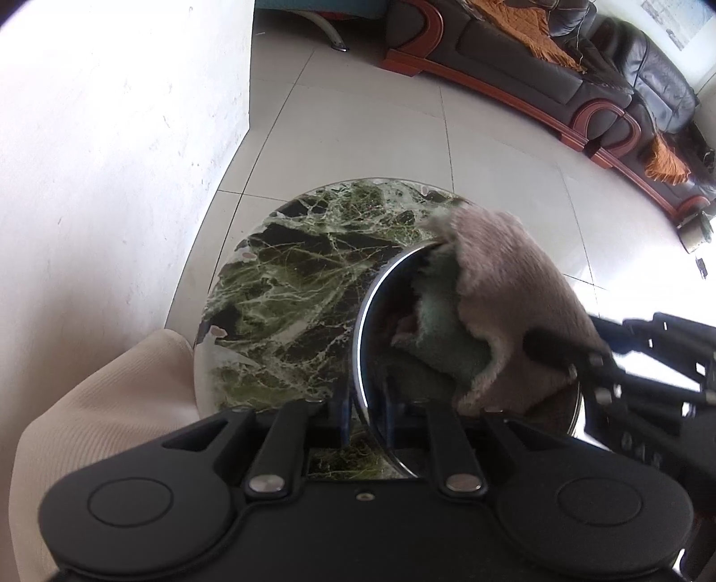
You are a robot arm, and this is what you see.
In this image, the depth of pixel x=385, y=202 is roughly 25.1 centimeters.
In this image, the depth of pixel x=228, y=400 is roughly 16.9 centimeters.
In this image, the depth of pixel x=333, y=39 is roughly 121.1 centimeters.
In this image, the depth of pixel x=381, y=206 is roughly 24.8 centimeters.
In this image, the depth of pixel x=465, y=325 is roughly 14.0 centimeters.
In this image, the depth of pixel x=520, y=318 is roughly 14.3 centimeters.
